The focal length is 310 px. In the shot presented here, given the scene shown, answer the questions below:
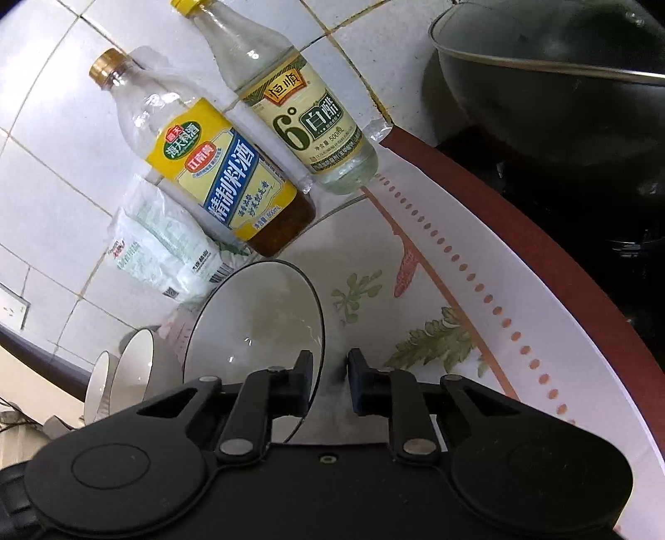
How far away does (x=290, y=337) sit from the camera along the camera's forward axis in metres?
0.190

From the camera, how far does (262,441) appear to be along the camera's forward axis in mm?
59

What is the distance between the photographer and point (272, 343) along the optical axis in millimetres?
195

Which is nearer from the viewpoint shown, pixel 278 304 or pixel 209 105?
pixel 278 304

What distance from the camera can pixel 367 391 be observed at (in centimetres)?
9.6

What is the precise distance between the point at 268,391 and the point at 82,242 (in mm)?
366

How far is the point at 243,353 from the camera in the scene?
0.196 m

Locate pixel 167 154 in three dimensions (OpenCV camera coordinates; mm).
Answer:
(-132, -110, 213)

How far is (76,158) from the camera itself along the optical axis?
226 mm

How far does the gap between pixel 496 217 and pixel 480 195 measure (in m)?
0.025

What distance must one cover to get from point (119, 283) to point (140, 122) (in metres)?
0.236

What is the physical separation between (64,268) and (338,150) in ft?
1.242

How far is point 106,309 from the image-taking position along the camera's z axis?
371 mm

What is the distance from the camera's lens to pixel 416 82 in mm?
276

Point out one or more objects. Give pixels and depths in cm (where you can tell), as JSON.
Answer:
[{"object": "yellow-label bottle", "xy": [216, 166], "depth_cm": 23.5}, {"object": "vinegar bottle", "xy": [299, 108], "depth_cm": 21.8}, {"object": "black pot", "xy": [561, 83]}]

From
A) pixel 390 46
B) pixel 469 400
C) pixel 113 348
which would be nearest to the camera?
pixel 469 400

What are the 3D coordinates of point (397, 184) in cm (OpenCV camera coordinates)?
(6.1, -9.1, 25.7)

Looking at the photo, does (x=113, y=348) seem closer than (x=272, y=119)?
No
